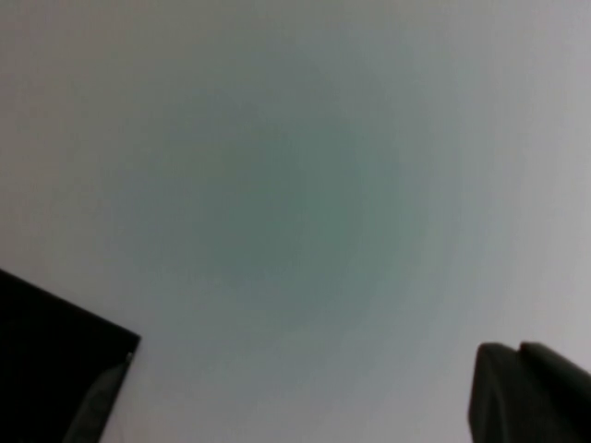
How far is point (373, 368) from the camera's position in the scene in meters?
0.404

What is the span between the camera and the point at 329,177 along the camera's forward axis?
15.56 inches

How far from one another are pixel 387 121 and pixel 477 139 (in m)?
0.065

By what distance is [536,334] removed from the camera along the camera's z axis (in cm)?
40.4

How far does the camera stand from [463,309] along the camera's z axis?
402 millimetres

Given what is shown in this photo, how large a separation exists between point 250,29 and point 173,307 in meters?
0.203

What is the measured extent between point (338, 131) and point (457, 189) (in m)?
0.094

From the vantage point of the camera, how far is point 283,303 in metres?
0.401

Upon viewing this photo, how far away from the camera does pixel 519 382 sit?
9.4 centimetres

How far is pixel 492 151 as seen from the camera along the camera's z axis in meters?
0.395

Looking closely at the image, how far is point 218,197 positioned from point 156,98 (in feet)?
0.266

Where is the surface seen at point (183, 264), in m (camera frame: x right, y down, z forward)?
(-0.075, 0.026, 0.397)

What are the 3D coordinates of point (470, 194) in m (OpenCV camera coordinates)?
(0.129, -0.024, 0.397)

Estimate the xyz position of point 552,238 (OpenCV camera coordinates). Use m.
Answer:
(0.188, 0.008, 0.399)

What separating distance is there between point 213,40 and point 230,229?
13.2 centimetres

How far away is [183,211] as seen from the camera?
396mm

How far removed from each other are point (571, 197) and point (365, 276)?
155 millimetres

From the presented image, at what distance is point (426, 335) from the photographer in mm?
403
